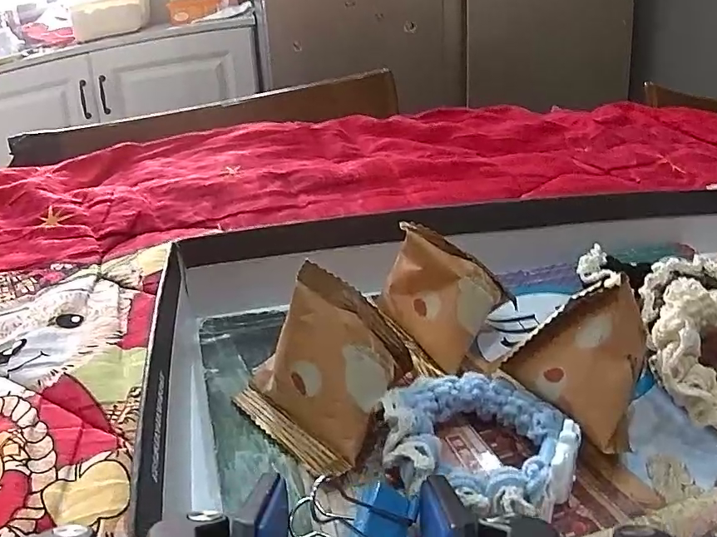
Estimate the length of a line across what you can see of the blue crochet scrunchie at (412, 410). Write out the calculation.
True span ≈ 5.2 cm
Opposite edges: (385, 421), (552, 461)
Span in the image = √((552 − 385)² + (461 − 421)²) = 172 px
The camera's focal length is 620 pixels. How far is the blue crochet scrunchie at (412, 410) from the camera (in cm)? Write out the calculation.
Depth = focal length × true span ÷ span in the image = 620 × 5.2 ÷ 172 = 18.7 cm
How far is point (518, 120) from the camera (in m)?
0.524
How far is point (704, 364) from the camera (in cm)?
19.9
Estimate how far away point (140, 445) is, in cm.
15.8
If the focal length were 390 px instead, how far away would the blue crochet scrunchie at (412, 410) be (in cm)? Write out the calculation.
Depth = focal length × true span ÷ span in the image = 390 × 5.2 ÷ 172 = 11.8 cm
